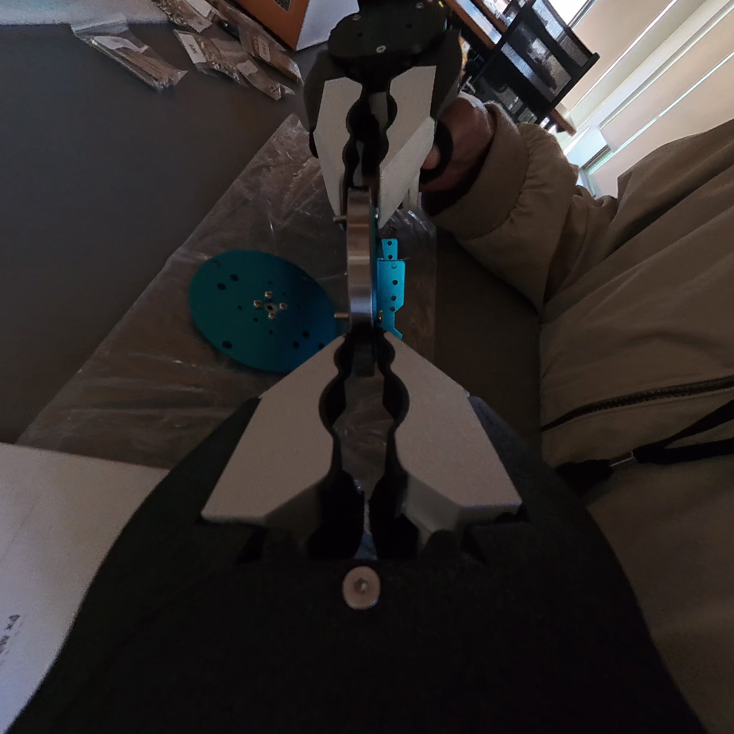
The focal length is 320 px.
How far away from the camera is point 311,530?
0.07 metres

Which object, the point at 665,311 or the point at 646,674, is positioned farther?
the point at 665,311

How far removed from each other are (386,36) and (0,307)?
0.784 feet

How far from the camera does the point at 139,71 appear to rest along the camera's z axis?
0.21 metres

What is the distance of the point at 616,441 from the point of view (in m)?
0.22

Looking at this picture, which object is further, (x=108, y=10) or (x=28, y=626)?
(x=108, y=10)

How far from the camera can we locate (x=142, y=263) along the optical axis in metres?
0.16

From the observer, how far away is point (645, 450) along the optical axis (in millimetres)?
198

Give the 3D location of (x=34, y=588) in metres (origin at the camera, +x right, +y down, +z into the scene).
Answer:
(-0.099, 0.066, 0.096)

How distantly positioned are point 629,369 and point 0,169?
1.232 ft

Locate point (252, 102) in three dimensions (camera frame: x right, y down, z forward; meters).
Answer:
(-0.096, -0.221, 0.268)

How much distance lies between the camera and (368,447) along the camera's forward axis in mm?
178

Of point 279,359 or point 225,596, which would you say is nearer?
point 225,596

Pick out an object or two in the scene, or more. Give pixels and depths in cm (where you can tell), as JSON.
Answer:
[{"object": "blue bracket", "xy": [389, 286], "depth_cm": 14.7}, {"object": "crinkled clear plastic sheet", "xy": [153, 376]}, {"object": "orange box", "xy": [276, 10], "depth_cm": 32.4}, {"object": "ring", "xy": [359, 269]}, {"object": "dark table", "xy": [91, 171], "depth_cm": 16.5}, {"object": "loose blue disc", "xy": [260, 311], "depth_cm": 17.5}]

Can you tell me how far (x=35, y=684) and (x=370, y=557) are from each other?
112 millimetres

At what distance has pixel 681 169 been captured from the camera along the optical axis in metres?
0.28

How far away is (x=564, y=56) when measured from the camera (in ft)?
5.24

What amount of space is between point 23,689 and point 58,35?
31.8 centimetres
